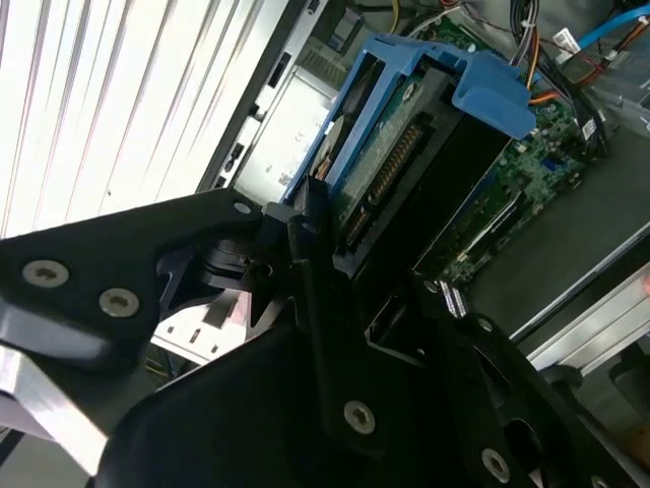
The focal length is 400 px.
The distance between the camera and the spot at pixel (495, 439) comes out to 0.073 meters.
From the viewpoint of this photo, the spot at pixel (465, 448) is 0.067 meters away.
The spot at pixel (74, 122) sits 0.499 meters from the camera.
Of the spot at pixel (206, 45) and the spot at pixel (112, 417), the one in front from the camera's view is the spot at pixel (112, 417).
The spot at pixel (90, 182) is at a depth of 0.541 meters.
The distance of the spot at pixel (384, 326) from the spot at pixel (465, 448) is about 0.057 meters.
